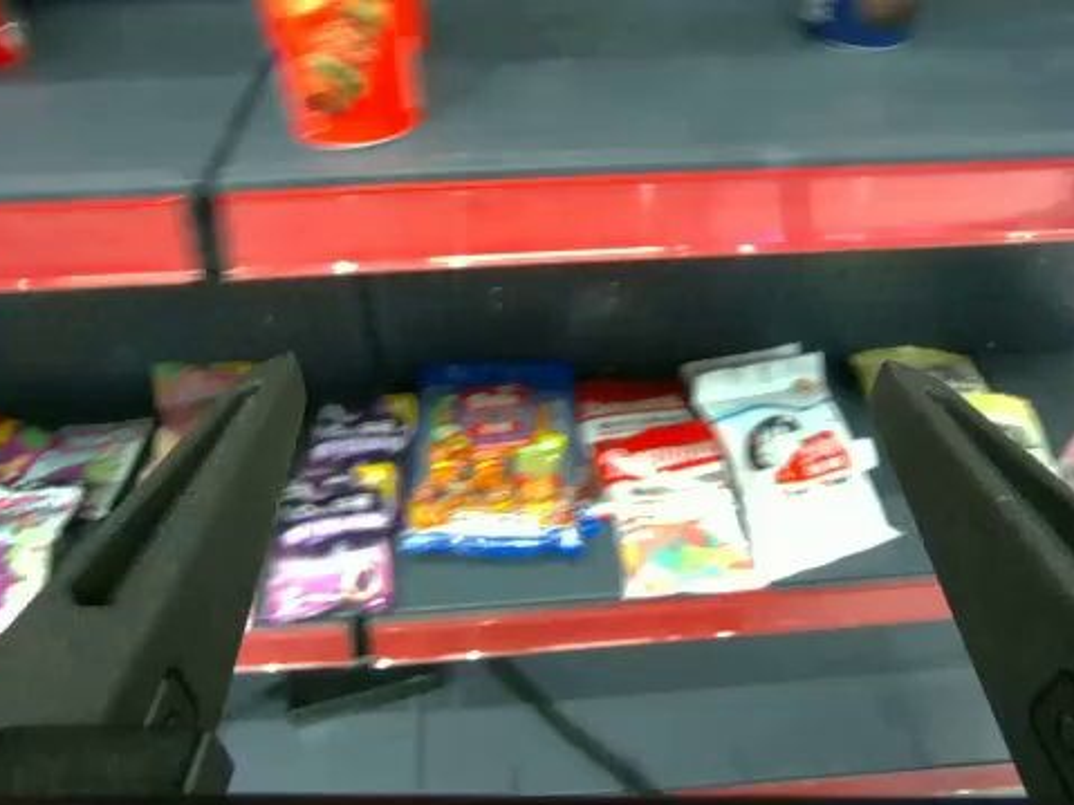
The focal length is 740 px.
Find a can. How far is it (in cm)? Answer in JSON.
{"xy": [346, 41], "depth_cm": 33.4}
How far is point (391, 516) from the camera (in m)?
0.682
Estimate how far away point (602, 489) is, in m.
0.697
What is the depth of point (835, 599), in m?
0.665
